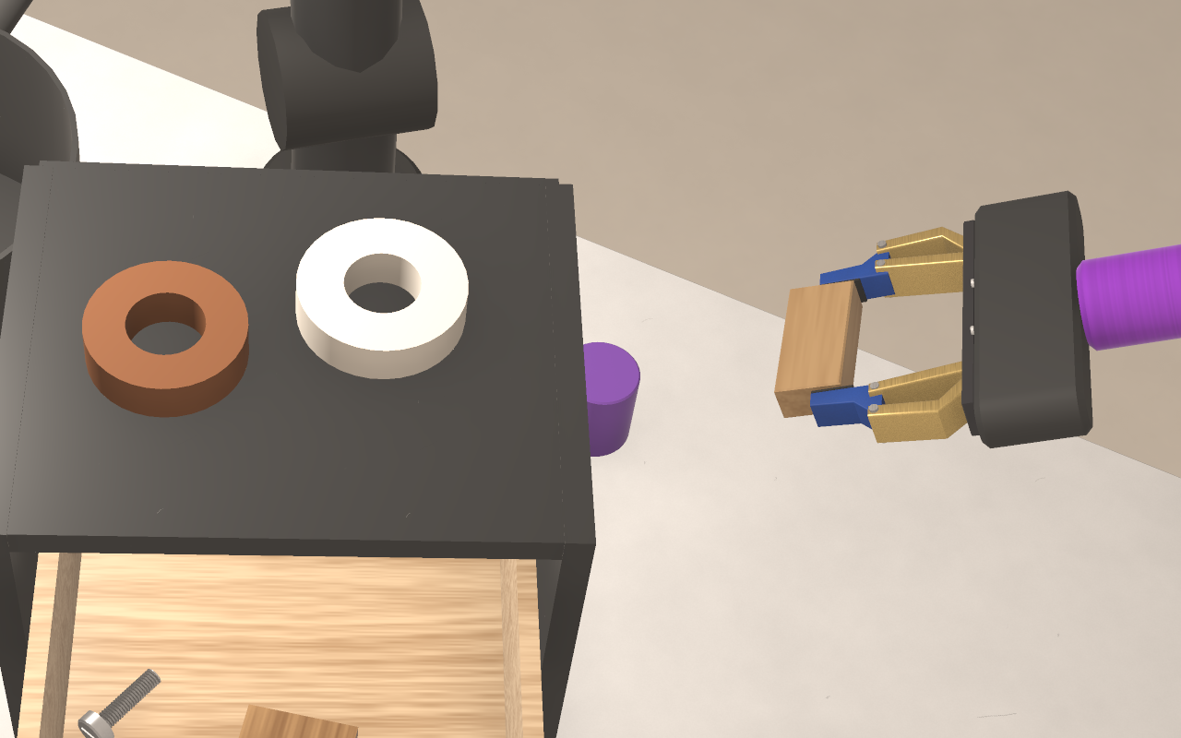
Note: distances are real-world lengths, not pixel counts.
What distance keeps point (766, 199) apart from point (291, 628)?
135.3 centimetres

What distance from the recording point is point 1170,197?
2.293m

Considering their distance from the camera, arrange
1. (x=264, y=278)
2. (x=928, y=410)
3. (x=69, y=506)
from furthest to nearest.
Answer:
(x=928, y=410), (x=264, y=278), (x=69, y=506)

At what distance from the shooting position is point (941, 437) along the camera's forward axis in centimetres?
104.0

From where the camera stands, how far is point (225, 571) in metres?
0.954

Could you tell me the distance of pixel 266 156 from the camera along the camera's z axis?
1.263 m

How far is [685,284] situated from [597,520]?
0.560 ft

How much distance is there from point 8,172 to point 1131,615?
65.4cm

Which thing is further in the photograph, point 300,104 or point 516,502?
point 300,104

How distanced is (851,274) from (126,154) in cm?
42.4

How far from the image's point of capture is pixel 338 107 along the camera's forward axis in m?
1.104

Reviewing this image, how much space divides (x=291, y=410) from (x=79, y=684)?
0.489ft

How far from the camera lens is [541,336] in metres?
0.924

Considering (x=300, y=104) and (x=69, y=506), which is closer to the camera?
(x=69, y=506)

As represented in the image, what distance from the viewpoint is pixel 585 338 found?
1.208m

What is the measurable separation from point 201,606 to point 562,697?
161mm

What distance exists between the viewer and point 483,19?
7.679 ft

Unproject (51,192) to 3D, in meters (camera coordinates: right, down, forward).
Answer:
(-0.231, -0.076, 0.942)

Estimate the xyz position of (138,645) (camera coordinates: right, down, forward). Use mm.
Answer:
(-191, 117, 928)

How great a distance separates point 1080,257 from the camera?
1.083 meters

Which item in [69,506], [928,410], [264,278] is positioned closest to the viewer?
[69,506]

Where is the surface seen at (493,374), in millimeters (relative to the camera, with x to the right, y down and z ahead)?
(-40, 2, 909)

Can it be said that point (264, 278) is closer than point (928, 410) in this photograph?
Yes
